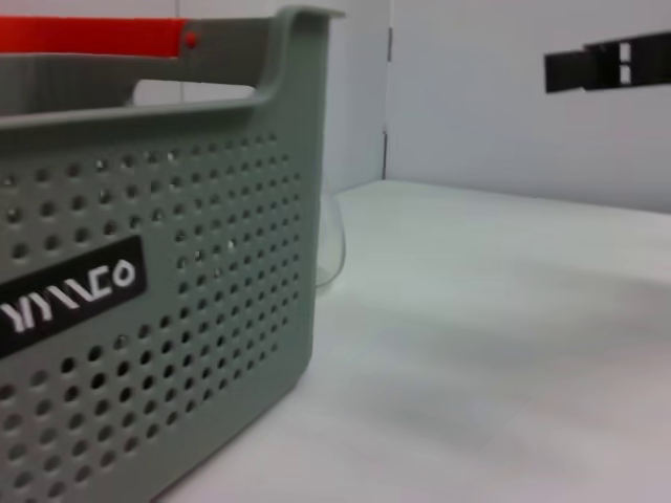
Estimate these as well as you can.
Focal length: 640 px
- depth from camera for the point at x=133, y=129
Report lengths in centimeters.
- 20.8 centimeters
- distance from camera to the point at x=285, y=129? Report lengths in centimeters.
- 28.6 centimeters
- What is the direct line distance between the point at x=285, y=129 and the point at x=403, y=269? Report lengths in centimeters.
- 28.3 centimeters
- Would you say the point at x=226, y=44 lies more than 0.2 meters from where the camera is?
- yes
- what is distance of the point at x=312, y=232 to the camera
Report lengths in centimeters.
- 32.6 centimeters
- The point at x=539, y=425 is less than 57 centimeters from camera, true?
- yes
